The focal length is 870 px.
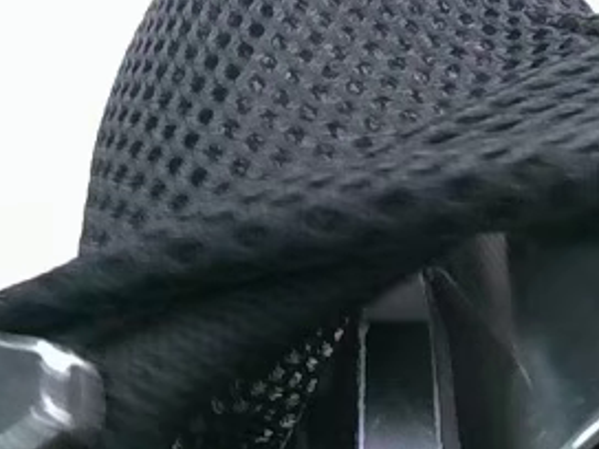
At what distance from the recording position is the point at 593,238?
7.1 cm

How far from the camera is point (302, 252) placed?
0.074 metres

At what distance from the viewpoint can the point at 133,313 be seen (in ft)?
0.259

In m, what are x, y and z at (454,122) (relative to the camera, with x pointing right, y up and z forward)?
(0.015, 0.010, 0.080)

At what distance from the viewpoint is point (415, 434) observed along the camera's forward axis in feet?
0.219

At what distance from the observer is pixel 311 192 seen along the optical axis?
7.5cm

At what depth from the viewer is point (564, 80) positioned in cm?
8.2

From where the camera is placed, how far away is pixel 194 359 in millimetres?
79

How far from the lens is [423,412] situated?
0.068m

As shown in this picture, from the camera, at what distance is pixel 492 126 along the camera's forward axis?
7.6cm
